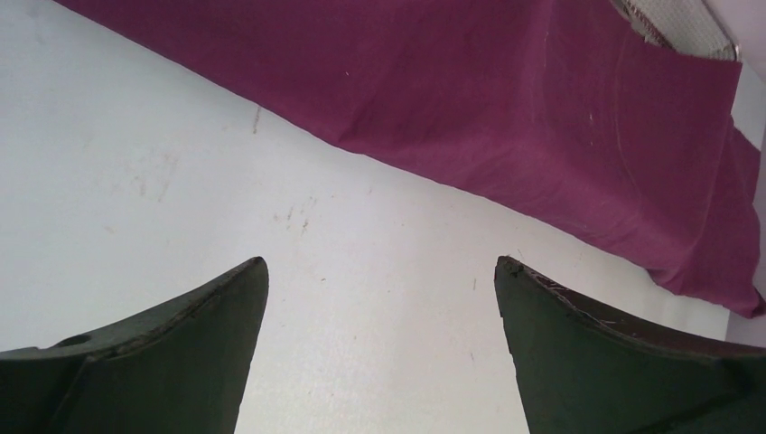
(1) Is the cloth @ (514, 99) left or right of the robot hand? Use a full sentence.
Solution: In this image, the cloth @ (514, 99) sits on the gripper's right.
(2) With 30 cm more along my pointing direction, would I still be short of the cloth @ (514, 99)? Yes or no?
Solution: No.
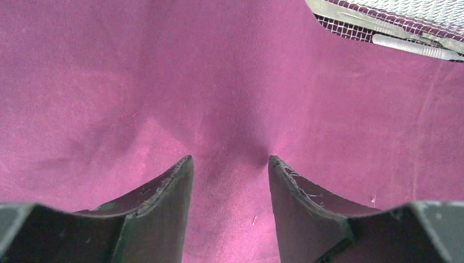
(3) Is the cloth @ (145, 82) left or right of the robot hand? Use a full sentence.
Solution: In this image, the cloth @ (145, 82) sits on the gripper's left.
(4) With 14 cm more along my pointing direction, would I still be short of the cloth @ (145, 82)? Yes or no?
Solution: No.
